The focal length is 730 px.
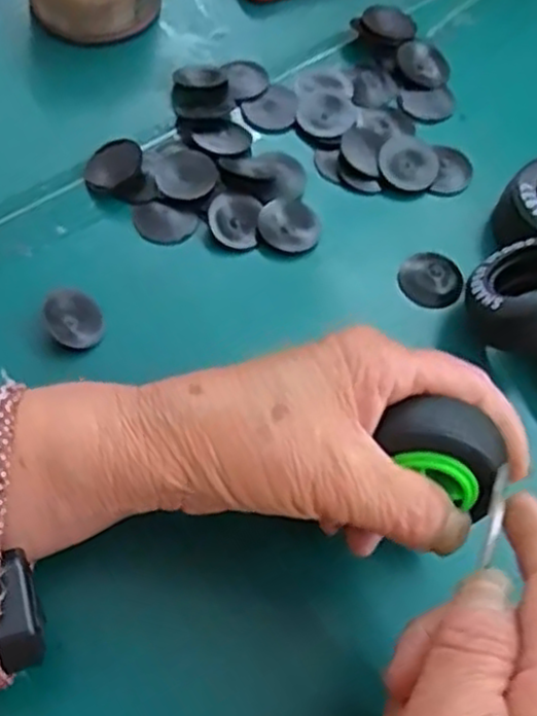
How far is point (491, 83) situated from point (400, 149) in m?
0.085

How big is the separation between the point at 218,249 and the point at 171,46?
13.0 centimetres

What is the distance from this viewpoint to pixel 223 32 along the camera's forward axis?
1.405 feet

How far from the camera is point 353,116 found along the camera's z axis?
1.309 feet

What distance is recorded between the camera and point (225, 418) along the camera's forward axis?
22.2 centimetres

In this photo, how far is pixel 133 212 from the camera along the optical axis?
0.352 m

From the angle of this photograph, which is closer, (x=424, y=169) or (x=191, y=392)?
(x=191, y=392)

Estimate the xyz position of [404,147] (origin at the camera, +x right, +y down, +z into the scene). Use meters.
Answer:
(0.061, -0.094, 0.389)

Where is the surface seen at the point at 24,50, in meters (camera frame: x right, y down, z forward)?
(-0.133, -0.161, 0.421)

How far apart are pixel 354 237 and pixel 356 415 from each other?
14.9 centimetres

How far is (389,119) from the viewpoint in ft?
1.326

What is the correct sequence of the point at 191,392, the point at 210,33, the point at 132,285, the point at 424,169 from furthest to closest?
the point at 210,33 > the point at 424,169 > the point at 132,285 > the point at 191,392

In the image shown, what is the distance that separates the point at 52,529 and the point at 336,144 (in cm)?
24.3

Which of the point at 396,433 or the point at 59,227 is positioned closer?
the point at 396,433

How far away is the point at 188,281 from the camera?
0.345 m

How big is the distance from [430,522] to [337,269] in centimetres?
15.6

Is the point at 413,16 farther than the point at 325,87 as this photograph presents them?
Yes

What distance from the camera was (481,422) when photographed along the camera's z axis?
0.820ft

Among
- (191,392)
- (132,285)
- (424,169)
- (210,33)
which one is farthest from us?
(210,33)

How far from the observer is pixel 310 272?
35.4cm

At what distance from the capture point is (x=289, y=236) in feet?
1.174

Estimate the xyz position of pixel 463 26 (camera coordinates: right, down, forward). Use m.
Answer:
(0.098, -0.168, 0.453)

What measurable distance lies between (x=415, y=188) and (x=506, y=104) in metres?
0.088
